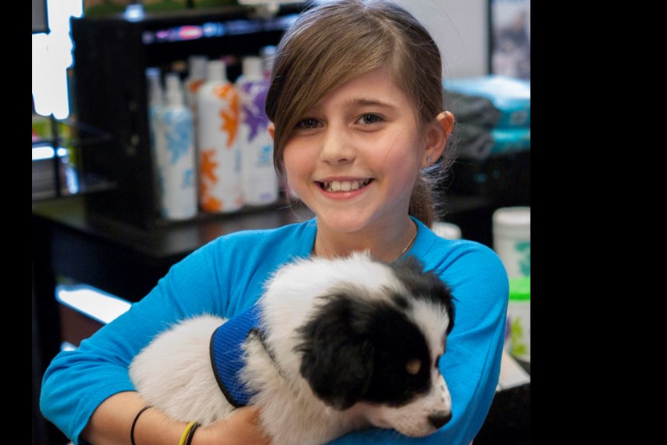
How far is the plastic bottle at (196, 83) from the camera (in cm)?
237.1
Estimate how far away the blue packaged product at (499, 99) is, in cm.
285.9
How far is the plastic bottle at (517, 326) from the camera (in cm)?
204.3
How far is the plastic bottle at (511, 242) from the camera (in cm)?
247.7
